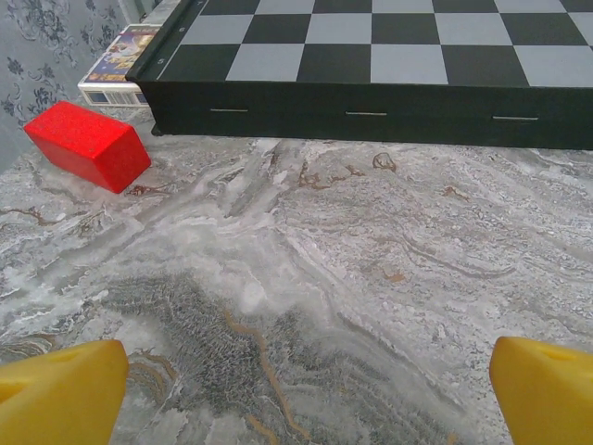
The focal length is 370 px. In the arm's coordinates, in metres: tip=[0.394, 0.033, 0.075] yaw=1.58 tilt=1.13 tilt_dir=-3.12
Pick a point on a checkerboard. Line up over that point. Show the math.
Checkerboard: pixel (419, 42)
Going straight down, the gripper lands at: (312, 411)
Offset right in the picture ≈ 0.067 m
Offset up in the picture ≈ 0.186 m
Picture right, in the arm's axes = (cos(yaw), sin(yaw)) = (cos(1.58), sin(1.58)) = (-0.009, 1.000)
Picture up, in the arm's axes = (-sin(yaw), cos(yaw)) = (-1.000, -0.009)
Move = offset right · picture right + offset up · picture up = 0.067 · (-0.009, 1.000) + 0.186 · (-1.000, -0.009) = (-0.187, 0.065) m
New position = tip + move = (0.394, 0.033) + (-0.187, 0.065) = (0.207, 0.098) m
Length of the move = √((-0.187)² + 0.065²) = 0.198 m
Lined up before moving (within 0.02 m)? 0.198 ≥ 0.02, so no
